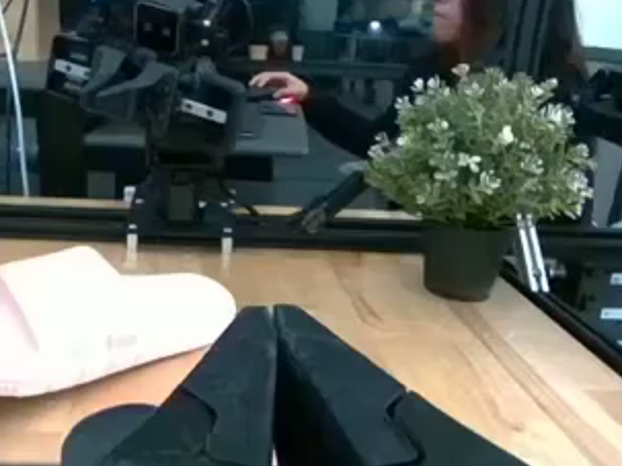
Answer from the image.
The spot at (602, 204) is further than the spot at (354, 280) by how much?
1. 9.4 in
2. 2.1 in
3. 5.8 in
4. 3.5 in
1. 9.4 in
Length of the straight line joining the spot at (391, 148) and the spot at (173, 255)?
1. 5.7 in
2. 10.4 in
2. 10.4 in
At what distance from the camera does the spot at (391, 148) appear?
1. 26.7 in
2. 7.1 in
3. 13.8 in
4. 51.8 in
1. 26.7 in
